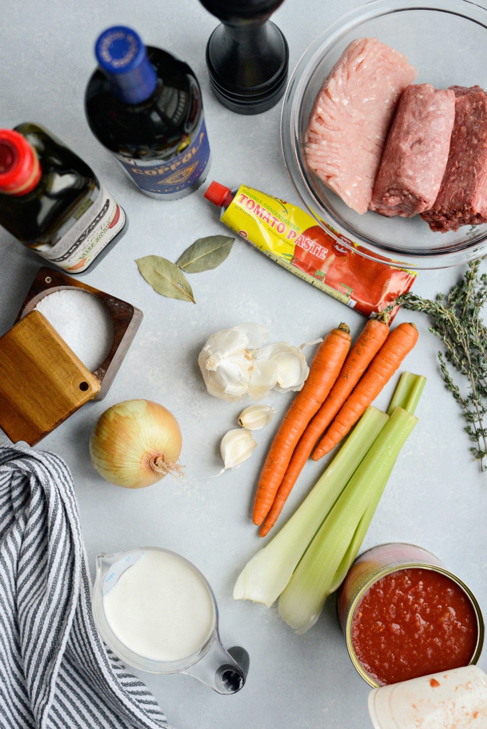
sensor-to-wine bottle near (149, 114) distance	425 millimetres.
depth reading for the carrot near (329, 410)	598 millimetres.
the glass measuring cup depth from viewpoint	529 millimetres.
